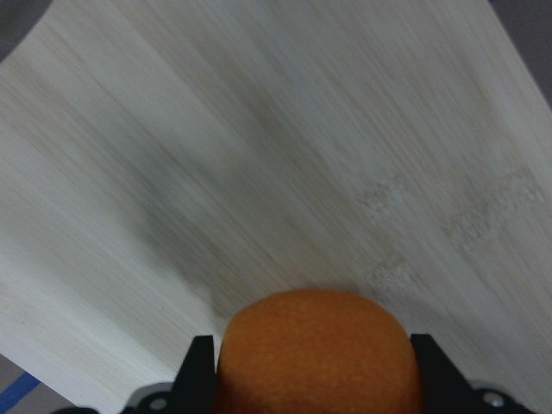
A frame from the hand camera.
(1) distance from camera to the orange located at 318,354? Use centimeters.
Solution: 12.3 centimeters
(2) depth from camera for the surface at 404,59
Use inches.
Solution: 5.3 inches
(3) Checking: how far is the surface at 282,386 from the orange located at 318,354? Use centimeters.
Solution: 1.5 centimeters
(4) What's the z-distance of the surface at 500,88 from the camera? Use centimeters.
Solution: 13.9 centimeters
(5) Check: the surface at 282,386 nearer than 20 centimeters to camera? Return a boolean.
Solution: True
